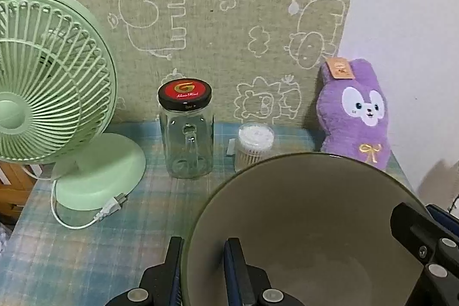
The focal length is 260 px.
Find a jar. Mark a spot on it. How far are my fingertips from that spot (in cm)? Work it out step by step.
Where the fingertips would meet: at (202, 244), depth ≈ 13.1 cm
Jar: at (186, 119), depth ≈ 33.3 cm
Ahead = object depth − fingertip depth = 33.3 − 13.1 = 20.2 cm
Right of the fingertips ≈ -2.0 cm
Down from the fingertips ≈ -10.7 cm
Straight-line distance = √(ahead² + right² + down²) = √(20.2² + (-2.0)² + (-10.7)²) = 22.9 cm
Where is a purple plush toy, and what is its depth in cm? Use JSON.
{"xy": [351, 107], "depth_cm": 35.4}
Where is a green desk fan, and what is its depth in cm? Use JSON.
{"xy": [26, 72], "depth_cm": 17.5}
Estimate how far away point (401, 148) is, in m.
0.52
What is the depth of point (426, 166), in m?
0.55
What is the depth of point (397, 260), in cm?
10.9
